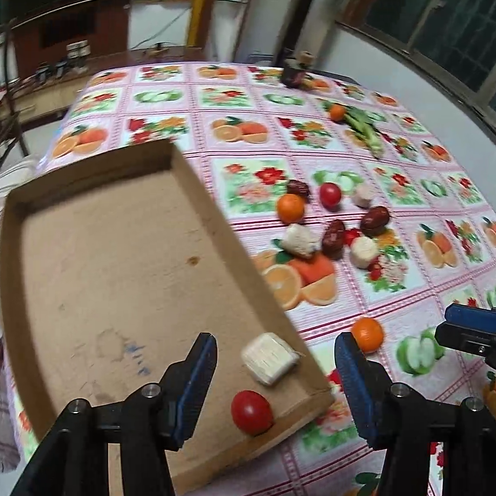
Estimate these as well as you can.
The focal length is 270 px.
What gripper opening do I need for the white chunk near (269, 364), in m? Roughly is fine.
Approximately 0.03 m
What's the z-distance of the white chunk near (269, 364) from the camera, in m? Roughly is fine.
Approximately 0.18 m
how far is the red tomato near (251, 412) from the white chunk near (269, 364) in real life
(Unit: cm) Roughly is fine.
Approximately 4 cm
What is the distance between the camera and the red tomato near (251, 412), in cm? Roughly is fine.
Approximately 17 cm
